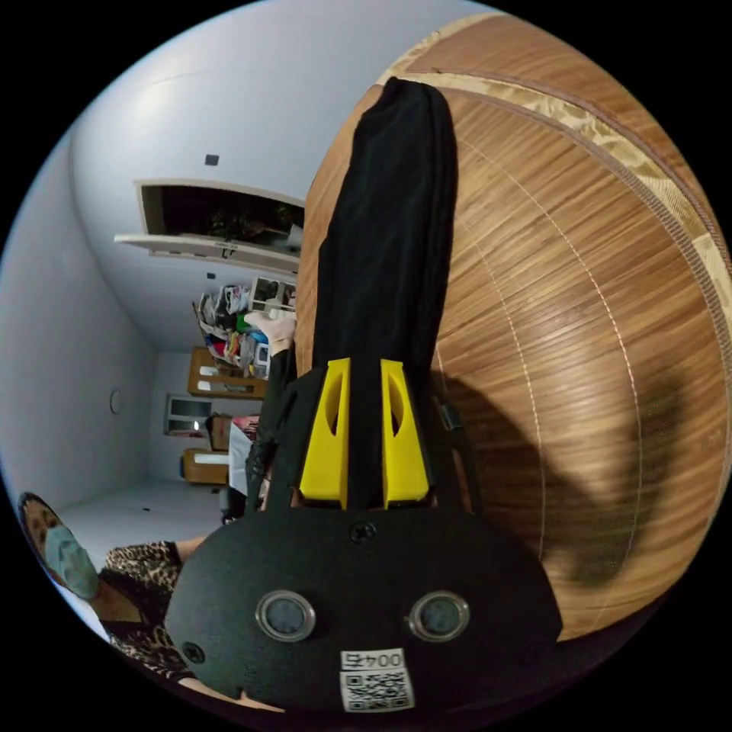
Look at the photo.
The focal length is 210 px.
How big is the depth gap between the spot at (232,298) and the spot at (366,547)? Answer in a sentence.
It's 224.9 centimetres farther away.
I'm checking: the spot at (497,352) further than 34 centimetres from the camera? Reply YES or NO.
NO
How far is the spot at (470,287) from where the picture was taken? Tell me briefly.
16.3 centimetres.
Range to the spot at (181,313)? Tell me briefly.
Somewhere near 269.2 centimetres.
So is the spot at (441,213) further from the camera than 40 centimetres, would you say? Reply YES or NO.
NO
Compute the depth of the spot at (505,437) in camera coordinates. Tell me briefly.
13.1 centimetres.
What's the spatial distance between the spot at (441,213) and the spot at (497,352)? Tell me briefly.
Approximately 15.2 centimetres.
